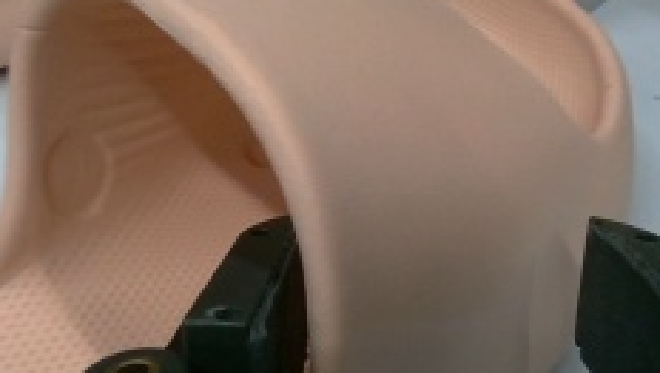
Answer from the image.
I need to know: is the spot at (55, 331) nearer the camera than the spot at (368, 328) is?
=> no
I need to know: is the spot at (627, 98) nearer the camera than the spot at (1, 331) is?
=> no
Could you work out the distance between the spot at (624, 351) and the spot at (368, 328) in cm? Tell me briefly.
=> Roughly 3.4 cm.
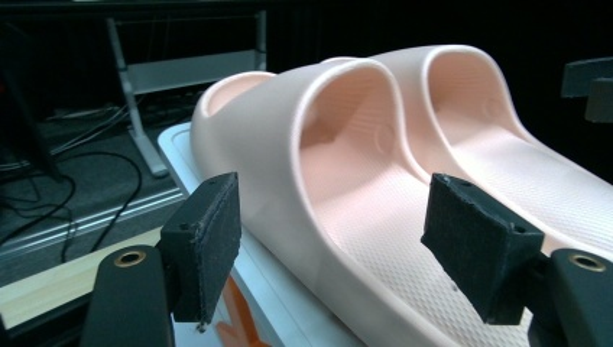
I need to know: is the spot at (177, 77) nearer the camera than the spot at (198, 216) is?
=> no
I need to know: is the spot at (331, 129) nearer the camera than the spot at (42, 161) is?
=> yes
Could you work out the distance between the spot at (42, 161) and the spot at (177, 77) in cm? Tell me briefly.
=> Roughly 74.6 cm.
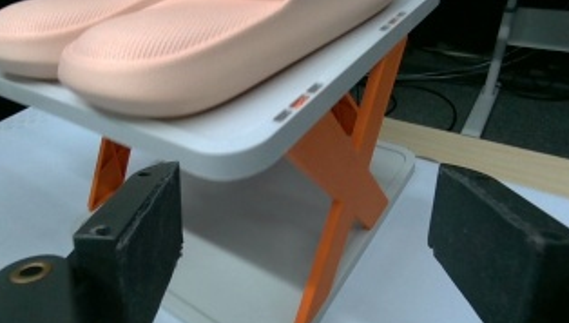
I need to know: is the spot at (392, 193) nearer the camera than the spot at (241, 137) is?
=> no
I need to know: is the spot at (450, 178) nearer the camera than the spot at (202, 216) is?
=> yes
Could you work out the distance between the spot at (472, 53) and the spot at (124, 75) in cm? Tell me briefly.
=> Roughly 229.0 cm.
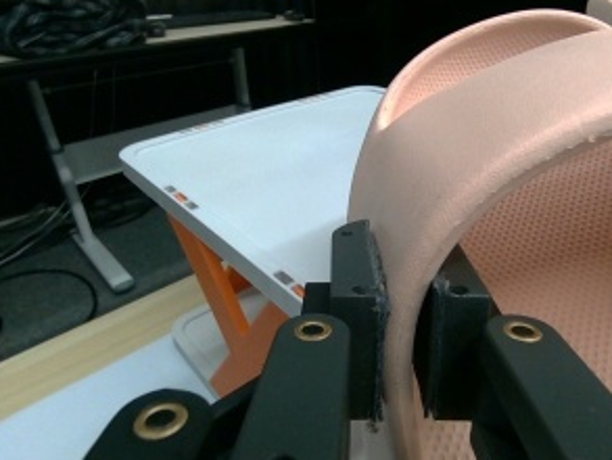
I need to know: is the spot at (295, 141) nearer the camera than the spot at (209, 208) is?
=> no
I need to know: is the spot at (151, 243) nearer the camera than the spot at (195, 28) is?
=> no
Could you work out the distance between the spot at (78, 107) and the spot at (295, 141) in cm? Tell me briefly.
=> Roughly 179.0 cm.
